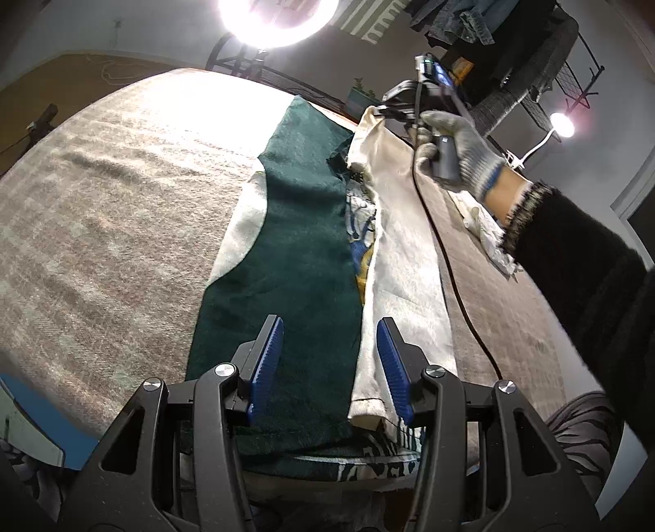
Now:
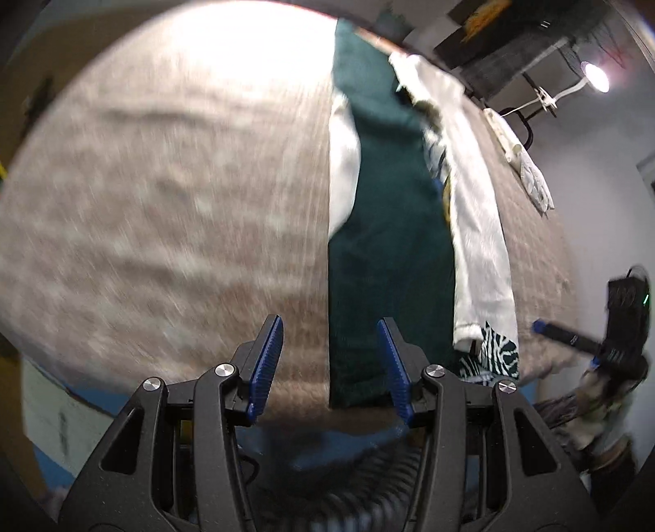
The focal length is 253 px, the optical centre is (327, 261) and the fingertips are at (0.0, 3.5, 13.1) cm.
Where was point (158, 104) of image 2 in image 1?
[109, 160]
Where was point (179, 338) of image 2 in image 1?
[68, 347]
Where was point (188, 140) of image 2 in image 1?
[120, 193]
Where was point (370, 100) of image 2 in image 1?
[294, 167]
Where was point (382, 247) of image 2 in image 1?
[264, 306]
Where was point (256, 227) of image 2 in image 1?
[147, 272]
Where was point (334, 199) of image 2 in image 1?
[220, 256]
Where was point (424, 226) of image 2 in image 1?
[325, 290]
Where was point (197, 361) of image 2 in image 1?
[76, 369]
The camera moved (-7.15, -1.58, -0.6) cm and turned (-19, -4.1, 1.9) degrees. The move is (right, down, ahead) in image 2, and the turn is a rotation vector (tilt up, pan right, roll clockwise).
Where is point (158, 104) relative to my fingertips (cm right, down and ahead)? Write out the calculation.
Same point in image 1: (109, 160)
Lens distortion: too large to triangulate
Depth ≈ 15.8 cm
Right of the camera ≈ -15.3 cm
Down from the camera ≈ -14.2 cm
From the fingertips = (right, down, depth) − fingertips = (-15.3, -14.2, 15.8) − (0.0, 3.5, 13.1) = (-15.3, -17.7, 2.7) cm
Would the fingertips close on that exact spot? no
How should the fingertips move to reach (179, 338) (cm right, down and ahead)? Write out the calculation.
Same point in image 1: (68, 347)
Lens distortion: too large to triangulate
Depth ≈ 11.6 cm
Right of the camera ≈ -8.1 cm
Down from the camera ≈ 4.2 cm
From the fingertips = (right, down, depth) − fingertips = (-8.1, 4.2, 11.6) − (0.0, 3.5, 13.1) = (-8.1, 0.7, -1.5) cm
Would the fingertips close on that exact spot? no
